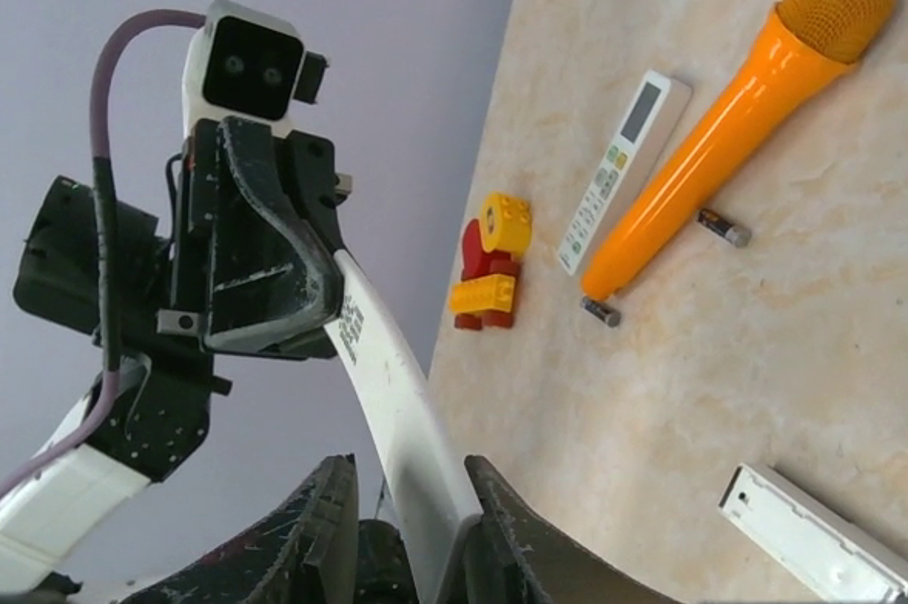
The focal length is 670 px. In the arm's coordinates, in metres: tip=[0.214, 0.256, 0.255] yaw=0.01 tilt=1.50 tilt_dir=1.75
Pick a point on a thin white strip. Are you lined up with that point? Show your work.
Thin white strip: pixel (380, 362)
Where the gripper would land if lowered straight down: (429, 469)
Gap right in the image ≈ -0.027 m
Gap up in the image ≈ 0.042 m
Image right, in the arm's axes = (cos(yaw), sin(yaw)) = (cos(0.01), sin(0.01)) = (1.000, 0.010)
Image up, in the arm's axes = (-sin(yaw), cos(yaw)) = (-0.010, 1.000)
Move = gap right × image right + gap up × image up = -0.027 × (1.000, 0.010) + 0.042 × (-0.010, 1.000) = (-0.027, 0.042) m
Target = tip + move = (0.214, 0.256) + (-0.027, 0.042) = (0.187, 0.298) m
Distance to move = √((-0.027)² + 0.042²) = 0.050 m
Lined up (within 0.02 m)? 0.050 ≥ 0.02, so no
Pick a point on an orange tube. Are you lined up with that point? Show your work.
Orange tube: pixel (712, 147)
Where the gripper would land if lowered straight down: (429, 469)
Gap right in the image ≈ -0.042 m, after correcting for the viewing angle (in raw pixels, the point is right of the landing spot)
Gap up in the image ≈ 0.236 m
Image right, in the arm's axes = (cos(yaw), sin(yaw)) = (cos(0.01), sin(0.01)) = (1.000, 0.010)
Image up, in the arm's axes = (-sin(yaw), cos(yaw)) = (-0.010, 1.000)
Move = gap right × image right + gap up × image up = -0.042 × (1.000, 0.010) + 0.236 × (-0.010, 1.000) = (-0.044, 0.236) m
Target = tip + move = (0.214, 0.256) + (-0.044, 0.236) = (0.170, 0.492) m
Distance to move = √((-0.044)² + 0.236²) = 0.240 m
Lined up (within 0.02 m)? 0.240 ≥ 0.02, so no
